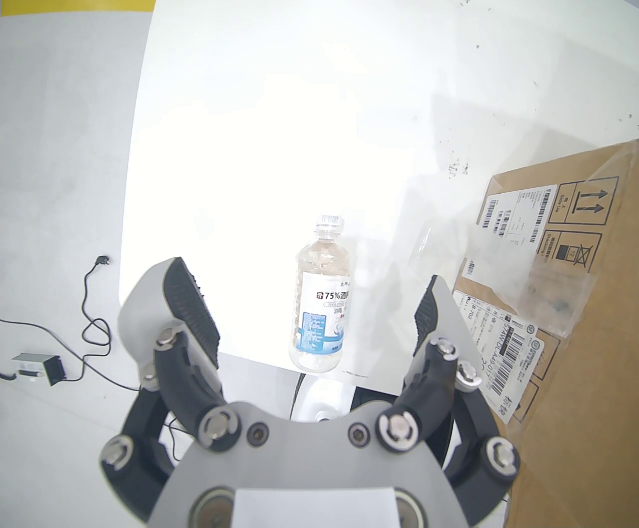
| the spot at (105, 392) z distance from camera | 109 cm. |
| depth reading for the spot at (258, 14) | 26 cm. |
| the spot at (245, 57) distance from viewpoint | 27 cm. |
| the spot at (290, 85) depth estimate | 28 cm. |
| true distance the spot at (233, 223) to the spot at (427, 148) | 26 cm. |
| distant one of the spot at (440, 318), the spot at (233, 223) | The spot at (233, 223). |
| the spot at (427, 148) depth (from camera) | 28 cm. |
